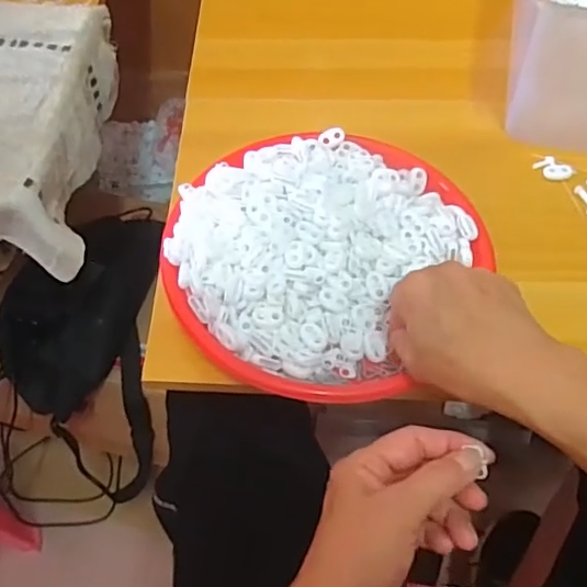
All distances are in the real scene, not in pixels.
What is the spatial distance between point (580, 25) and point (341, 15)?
232 millimetres

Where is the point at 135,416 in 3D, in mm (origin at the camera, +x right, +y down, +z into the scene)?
(-191, 145, 730)

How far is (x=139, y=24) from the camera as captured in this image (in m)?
1.02

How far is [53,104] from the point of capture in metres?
0.56

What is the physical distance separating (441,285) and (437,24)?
0.39 metres

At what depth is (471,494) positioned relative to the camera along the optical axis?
0.35m

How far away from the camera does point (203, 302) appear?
17.09 inches

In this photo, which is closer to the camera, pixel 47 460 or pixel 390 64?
pixel 390 64

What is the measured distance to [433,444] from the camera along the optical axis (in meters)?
0.37

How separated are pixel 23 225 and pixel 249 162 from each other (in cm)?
20.7

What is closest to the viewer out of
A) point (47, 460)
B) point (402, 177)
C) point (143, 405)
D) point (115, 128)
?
point (402, 177)

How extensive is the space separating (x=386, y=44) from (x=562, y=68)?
0.17 meters

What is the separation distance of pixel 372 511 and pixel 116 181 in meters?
0.91

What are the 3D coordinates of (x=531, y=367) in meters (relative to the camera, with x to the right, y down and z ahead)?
(0.120, 0.036, 0.329)

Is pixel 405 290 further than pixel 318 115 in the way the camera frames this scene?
No

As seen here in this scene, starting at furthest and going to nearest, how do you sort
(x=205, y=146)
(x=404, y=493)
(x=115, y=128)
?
1. (x=115, y=128)
2. (x=205, y=146)
3. (x=404, y=493)

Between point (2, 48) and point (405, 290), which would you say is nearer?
point (405, 290)

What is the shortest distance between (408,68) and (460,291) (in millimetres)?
338

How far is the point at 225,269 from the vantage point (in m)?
0.44

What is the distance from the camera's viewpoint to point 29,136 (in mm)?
542

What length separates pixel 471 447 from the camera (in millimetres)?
359

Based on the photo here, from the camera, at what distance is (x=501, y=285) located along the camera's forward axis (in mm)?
378

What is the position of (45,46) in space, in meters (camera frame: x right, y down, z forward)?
(-0.259, -0.258, 0.607)
